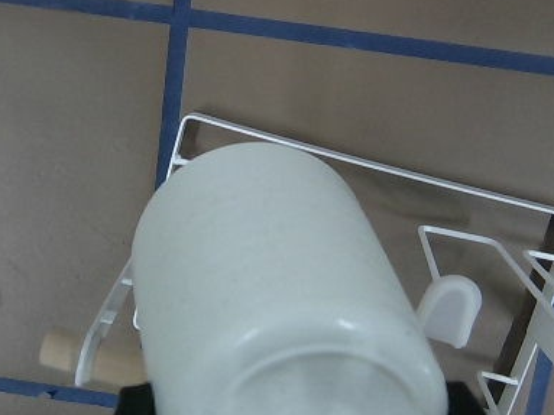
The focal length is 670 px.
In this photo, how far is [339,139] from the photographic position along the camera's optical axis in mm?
376

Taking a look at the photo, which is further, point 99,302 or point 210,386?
point 99,302

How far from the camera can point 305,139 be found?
14.82 inches

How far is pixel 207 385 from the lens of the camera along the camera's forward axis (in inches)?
4.93

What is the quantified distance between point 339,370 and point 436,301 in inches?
4.56

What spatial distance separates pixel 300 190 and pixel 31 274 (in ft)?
0.940

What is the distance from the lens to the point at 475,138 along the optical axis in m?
0.376

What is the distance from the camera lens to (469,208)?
1.266ft

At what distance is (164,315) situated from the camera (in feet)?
0.475

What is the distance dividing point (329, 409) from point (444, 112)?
27.3 cm

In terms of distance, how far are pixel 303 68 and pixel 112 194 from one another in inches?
5.18

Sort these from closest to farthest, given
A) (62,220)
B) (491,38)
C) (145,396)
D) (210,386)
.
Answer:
(210,386) → (145,396) → (491,38) → (62,220)

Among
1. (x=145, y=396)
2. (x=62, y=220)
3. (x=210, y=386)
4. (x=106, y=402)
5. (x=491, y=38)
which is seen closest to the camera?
(x=210, y=386)

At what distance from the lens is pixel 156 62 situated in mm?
366

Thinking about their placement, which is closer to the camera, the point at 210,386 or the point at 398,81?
the point at 210,386

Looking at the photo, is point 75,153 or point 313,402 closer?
point 313,402

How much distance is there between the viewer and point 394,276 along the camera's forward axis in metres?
0.151

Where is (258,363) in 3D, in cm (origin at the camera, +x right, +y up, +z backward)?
(-0.3, -2.8, -12.4)

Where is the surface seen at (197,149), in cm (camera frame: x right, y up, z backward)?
(-4.5, 3.3, -37.6)

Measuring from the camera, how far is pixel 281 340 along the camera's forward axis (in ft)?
0.404

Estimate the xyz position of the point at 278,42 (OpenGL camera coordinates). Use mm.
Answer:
(1, 91, -363)

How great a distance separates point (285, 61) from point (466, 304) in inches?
7.27

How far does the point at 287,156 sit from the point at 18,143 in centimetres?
25.5
